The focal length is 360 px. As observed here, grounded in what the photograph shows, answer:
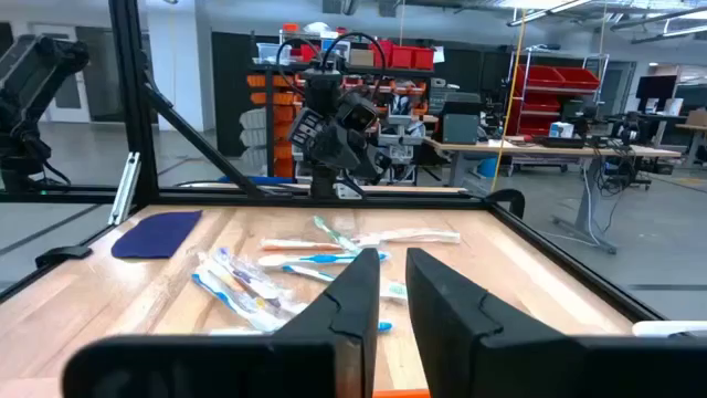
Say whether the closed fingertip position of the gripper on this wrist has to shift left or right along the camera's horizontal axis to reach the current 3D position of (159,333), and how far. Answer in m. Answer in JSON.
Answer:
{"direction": "left", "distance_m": 0.210}

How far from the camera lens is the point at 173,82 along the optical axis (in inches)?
197.35

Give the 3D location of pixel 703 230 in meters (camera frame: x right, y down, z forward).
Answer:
(3.098, 0.269, 3.141)

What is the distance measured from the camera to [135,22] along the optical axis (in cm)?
63.3

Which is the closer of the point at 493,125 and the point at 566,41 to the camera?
the point at 493,125

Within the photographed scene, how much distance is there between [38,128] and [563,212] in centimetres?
388.9

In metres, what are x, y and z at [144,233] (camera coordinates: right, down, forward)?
(-0.350, 0.056, 0.589)

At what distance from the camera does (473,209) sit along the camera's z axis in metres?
0.78

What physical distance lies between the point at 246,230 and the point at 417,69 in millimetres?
1960

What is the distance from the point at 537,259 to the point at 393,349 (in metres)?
0.33

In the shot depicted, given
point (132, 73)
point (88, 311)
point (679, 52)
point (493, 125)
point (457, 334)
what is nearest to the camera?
point (457, 334)

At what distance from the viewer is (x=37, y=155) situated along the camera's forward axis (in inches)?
27.76

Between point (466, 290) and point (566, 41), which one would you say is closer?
point (466, 290)

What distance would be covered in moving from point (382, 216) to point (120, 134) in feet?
17.91

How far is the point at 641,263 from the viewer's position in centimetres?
248.4

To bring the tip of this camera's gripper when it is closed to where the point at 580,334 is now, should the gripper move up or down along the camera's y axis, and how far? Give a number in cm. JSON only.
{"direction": "down", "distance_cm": 12.8}

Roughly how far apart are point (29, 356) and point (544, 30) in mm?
6029

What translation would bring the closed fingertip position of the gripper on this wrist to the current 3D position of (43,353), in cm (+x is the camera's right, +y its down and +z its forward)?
(-29.9, 12.3, 21.8)

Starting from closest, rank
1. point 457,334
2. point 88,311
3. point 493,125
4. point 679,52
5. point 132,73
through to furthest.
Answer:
point 457,334
point 88,311
point 132,73
point 493,125
point 679,52

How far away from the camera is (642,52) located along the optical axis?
4744mm

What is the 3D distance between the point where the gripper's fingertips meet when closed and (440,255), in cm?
47.5

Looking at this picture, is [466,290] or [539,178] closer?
[466,290]

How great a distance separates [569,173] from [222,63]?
4941 mm

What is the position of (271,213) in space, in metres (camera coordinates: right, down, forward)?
(-0.167, 0.027, 0.712)

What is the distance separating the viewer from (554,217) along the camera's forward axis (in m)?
3.30

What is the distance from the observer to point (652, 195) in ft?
13.87

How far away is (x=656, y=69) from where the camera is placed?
473.0 centimetres
